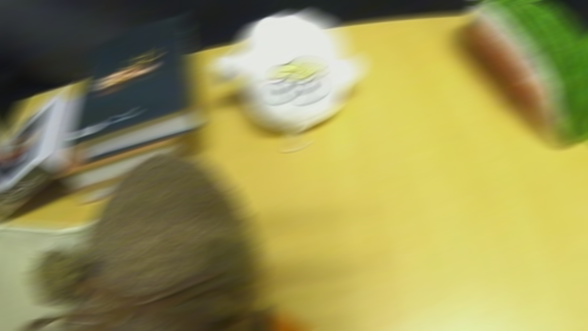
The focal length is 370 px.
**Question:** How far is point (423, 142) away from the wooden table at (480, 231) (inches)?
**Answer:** about 6.1 in

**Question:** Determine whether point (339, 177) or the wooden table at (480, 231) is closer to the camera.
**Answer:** the wooden table at (480, 231)

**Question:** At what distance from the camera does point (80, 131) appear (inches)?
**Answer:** about 15.9 in

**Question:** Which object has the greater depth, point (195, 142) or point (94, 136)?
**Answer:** point (195, 142)

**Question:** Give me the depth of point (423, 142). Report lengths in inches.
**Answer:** about 18.7 in

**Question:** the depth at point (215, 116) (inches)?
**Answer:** about 22.1 in

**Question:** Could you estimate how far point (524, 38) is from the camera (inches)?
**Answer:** about 16.1 in

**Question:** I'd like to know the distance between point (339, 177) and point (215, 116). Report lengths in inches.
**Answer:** about 9.0 in

